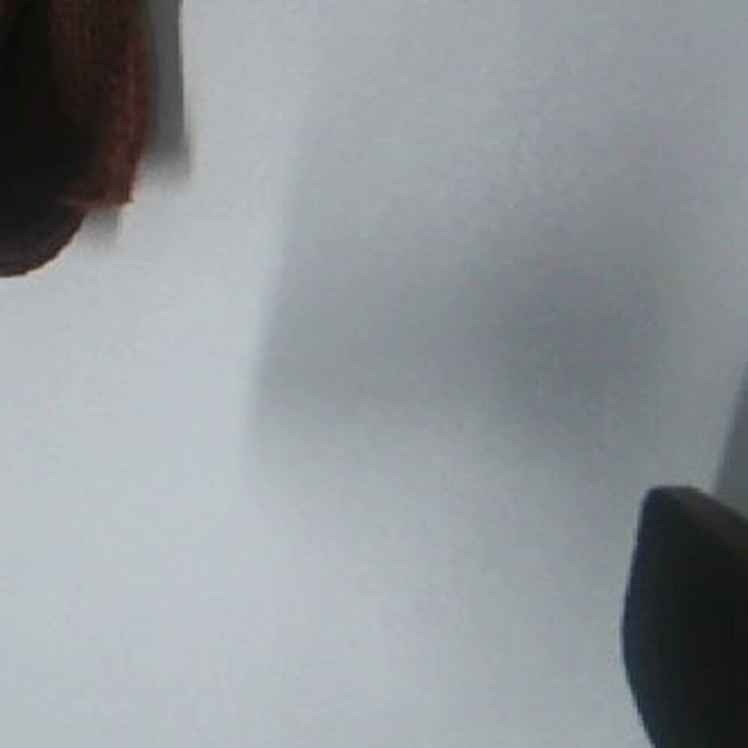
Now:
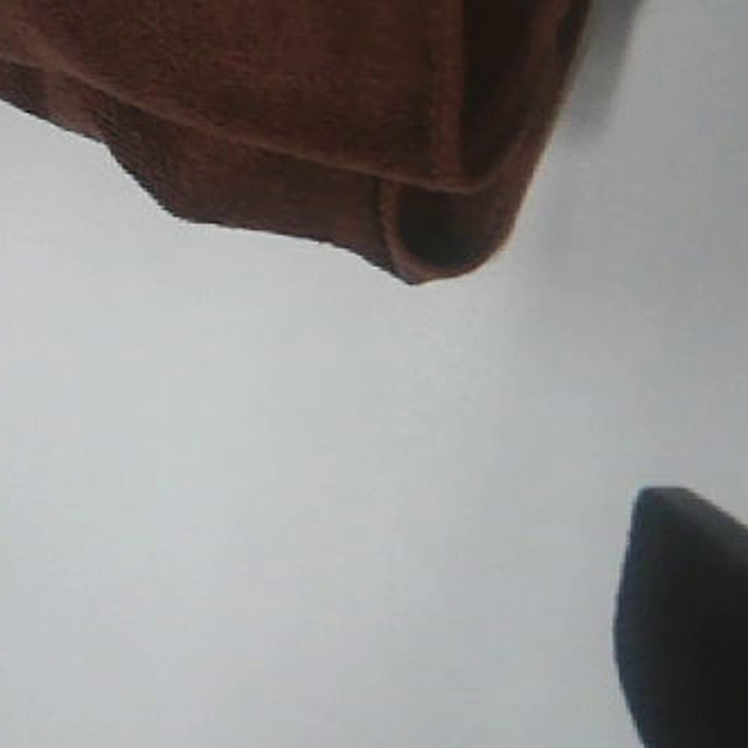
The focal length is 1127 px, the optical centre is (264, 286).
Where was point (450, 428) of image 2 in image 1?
[197, 687]
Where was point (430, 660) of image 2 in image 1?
out of view
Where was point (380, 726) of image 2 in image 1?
out of view
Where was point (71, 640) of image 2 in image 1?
out of view
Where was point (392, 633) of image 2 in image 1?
out of view
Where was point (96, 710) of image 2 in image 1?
out of view
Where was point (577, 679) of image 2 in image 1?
out of view
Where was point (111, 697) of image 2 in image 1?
out of view
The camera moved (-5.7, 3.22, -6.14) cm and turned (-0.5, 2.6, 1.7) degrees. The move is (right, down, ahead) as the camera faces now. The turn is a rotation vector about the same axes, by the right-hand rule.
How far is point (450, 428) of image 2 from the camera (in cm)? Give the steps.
Same point in image 1: (197, 687)
Lens distortion: small
With the camera's turn undone = (197, 687) rotated by (0.5, -2.6, -1.7) degrees = (158, 680)
Parallax in x = 158 - 450 = -292 px
Pixels from centre = 158 - 264 = -106 px
Depth = (focal length · move right - pixels from centre · move ahead) / parallax = (1127 · (-5.7) - (-106) · (-6.14)) / (-292) = (-6423.9 - 650.84) / (-292) = -7074.74 / (-292) = 24.2 cm
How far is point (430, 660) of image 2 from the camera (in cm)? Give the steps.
Same point in image 1: out of view, so can't triangulate
Depth by eye ≈ 25.6 cm
